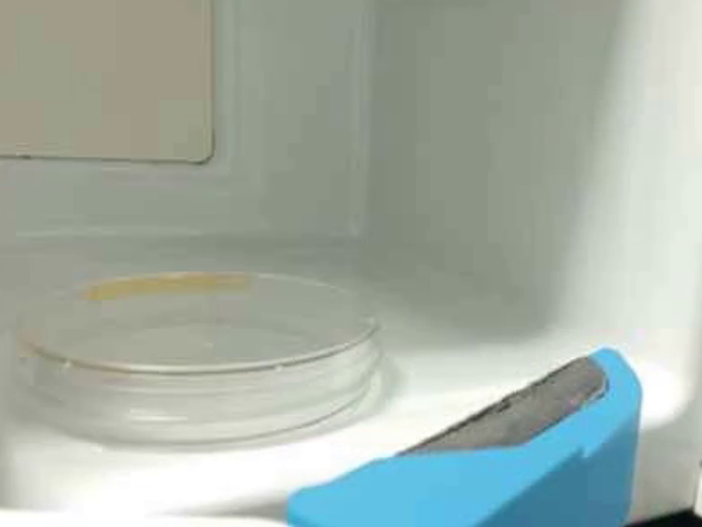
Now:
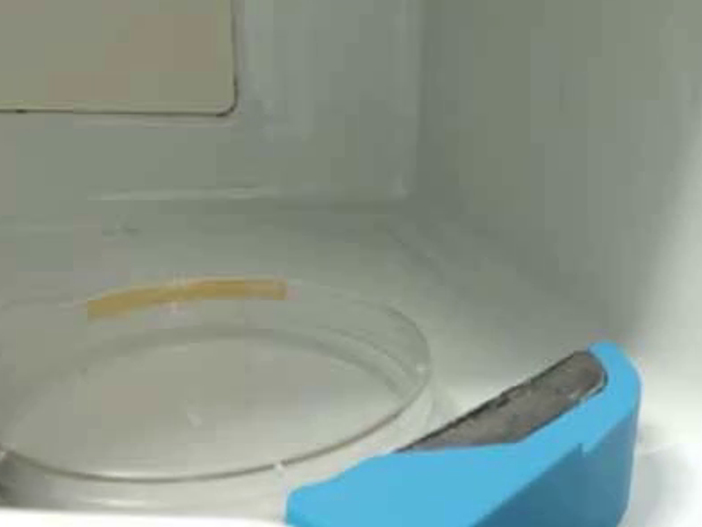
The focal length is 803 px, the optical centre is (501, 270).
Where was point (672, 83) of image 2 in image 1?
[573, 120]
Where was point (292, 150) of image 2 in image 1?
[259, 194]
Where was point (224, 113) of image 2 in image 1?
[202, 161]
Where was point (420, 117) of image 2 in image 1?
[370, 166]
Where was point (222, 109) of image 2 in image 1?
[201, 158]
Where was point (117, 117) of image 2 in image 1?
[109, 163]
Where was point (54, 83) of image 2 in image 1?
[57, 134]
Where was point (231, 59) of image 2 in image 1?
[210, 116]
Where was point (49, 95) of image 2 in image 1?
[52, 144]
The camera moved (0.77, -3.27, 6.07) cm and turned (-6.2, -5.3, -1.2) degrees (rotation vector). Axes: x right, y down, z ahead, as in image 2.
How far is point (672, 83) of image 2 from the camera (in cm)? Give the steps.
Match in image 1: (573, 120)
Lens distortion: small
With the camera's turn undone = (573, 120) rotated by (6.2, 5.3, 1.2) degrees = (656, 28)
Disparity in y = 28 - 83 = -55 px
Pixels from centre = 28 - 270 = -242 px
Depth = (focal length * move down - pixels from centre * move ahead) / disparity = (803 * (-3.27) - (-242) * 6.07) / (-55) = (-2625.81 - (-1468.94)) / (-55) = -1156.87 / (-55) = 21.0 cm
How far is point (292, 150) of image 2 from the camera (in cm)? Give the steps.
Match in image 1: (259, 194)
Lens distortion: small
With the camera's turn undone = (259, 194) rotated by (6.2, 5.3, 1.2) degrees = (337, 104)
Disparity in y = 104 - 150 = -46 px
Pixels from centre = 104 - 270 = -166 px
Depth = (focal length * move down - pixels from centre * move ahead) / disparity = (803 * (-3.27) - (-166) * 6.07) / (-46) = (-2625.81 - (-1007.62)) / (-46) = -1618.19 / (-46) = 35.2 cm
